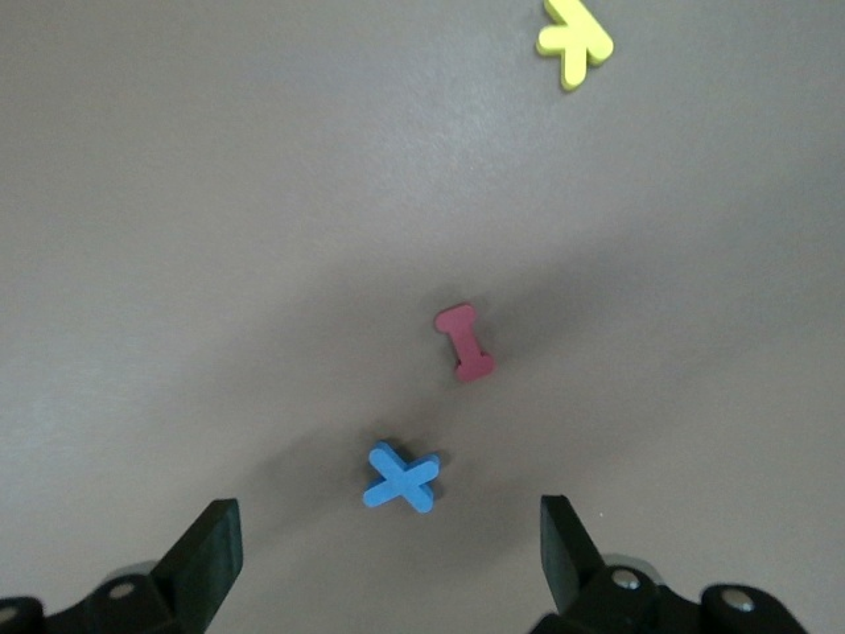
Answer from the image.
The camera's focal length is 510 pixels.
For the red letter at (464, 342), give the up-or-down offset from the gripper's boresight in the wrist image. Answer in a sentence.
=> That's 4.3 cm up, gripper frame.
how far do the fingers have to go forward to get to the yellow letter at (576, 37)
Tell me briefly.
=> Around 4.7 cm forward.
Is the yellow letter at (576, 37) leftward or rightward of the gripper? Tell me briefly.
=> Right, I think.
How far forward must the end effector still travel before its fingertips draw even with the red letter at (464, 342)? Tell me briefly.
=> 6.0 cm forward.
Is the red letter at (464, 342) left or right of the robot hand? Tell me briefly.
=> From what I can see, right.
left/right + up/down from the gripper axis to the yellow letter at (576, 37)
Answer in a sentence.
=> It's 6.9 cm right and 16.2 cm up.
